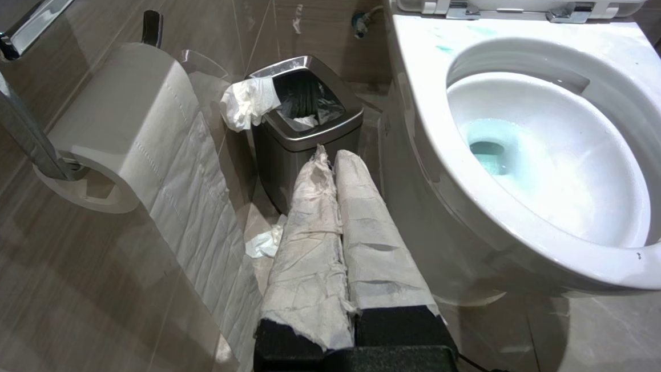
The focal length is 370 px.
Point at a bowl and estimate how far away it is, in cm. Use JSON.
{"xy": [530, 147], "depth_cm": 65.5}
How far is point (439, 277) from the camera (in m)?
0.66
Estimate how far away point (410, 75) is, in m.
0.55
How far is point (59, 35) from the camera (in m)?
0.27
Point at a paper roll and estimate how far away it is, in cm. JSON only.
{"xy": [119, 130], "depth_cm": 21.8}
